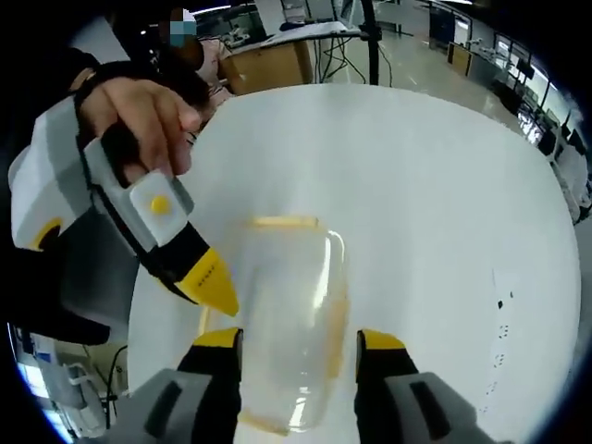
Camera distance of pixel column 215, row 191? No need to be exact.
294 mm

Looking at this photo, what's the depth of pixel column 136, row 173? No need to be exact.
64 mm

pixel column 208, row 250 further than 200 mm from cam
no

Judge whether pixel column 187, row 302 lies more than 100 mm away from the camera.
yes

